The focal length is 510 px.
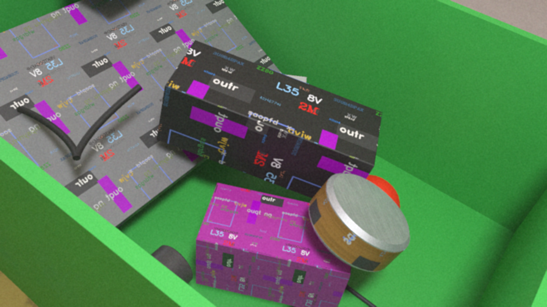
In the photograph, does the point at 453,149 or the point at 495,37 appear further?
the point at 453,149

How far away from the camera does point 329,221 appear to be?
40.5 cm

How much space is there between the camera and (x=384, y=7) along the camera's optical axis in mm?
534

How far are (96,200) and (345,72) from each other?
31.6 cm

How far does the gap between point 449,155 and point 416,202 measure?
67mm

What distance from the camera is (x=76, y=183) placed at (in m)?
0.471

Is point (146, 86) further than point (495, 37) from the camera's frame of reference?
Yes

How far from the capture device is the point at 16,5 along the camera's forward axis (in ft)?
1.932

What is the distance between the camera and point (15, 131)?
0.461m

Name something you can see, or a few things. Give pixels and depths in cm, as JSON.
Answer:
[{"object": "can", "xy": [359, 222], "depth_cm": 40.0}, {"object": "box", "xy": [267, 250], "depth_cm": 43.8}]

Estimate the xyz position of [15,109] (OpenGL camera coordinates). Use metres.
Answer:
(-0.235, 0.040, -0.468)

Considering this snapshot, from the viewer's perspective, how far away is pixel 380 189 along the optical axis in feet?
1.506

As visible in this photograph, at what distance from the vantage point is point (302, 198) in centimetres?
58.6

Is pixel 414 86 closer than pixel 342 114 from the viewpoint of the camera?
No

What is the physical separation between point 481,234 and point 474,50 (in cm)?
20.9

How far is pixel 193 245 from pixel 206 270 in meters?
0.061

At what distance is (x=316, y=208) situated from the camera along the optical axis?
1.382ft

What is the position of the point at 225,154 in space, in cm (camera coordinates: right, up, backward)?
(-4.6, -0.1, -49.6)
